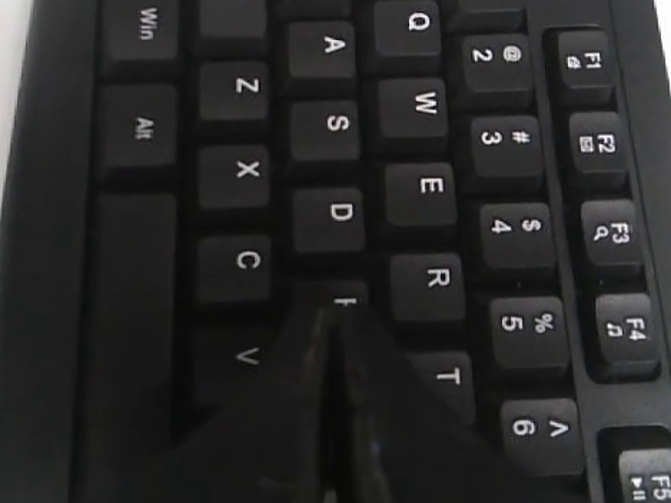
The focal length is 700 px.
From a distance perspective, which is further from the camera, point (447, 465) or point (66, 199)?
point (66, 199)

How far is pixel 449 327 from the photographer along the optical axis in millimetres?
141

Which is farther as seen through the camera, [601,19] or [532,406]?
[601,19]

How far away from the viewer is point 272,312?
0.141m

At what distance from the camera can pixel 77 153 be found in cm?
14.8

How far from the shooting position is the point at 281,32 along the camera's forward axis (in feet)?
0.504

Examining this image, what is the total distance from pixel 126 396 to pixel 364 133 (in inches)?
2.81

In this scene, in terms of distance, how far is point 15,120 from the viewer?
0.503 feet

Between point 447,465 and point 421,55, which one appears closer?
point 447,465

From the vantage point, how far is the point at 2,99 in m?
0.164

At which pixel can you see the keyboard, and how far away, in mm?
[339, 125], 148 mm

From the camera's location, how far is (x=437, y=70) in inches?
6.06

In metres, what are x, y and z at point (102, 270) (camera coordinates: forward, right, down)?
(0.142, -0.047, 0.004)

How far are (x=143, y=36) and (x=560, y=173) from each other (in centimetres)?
9.5

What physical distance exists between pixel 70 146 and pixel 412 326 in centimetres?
8.1

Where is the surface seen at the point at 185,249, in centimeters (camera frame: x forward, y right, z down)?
(14.3, -3.1, 0.0)

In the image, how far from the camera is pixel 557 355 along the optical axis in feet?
0.460

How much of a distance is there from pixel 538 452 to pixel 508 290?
1.20 inches
